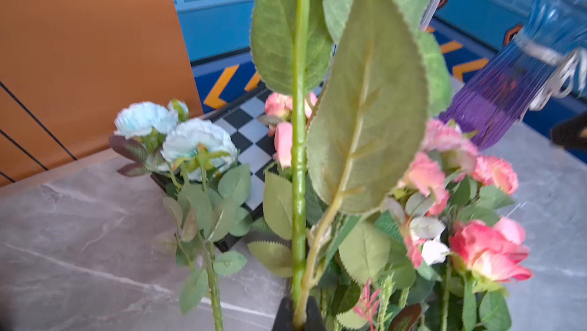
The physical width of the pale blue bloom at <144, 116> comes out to 3.5 cm.
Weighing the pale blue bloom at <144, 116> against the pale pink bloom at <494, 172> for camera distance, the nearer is the pale blue bloom.
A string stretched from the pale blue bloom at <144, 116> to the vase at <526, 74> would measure 50.2 cm.
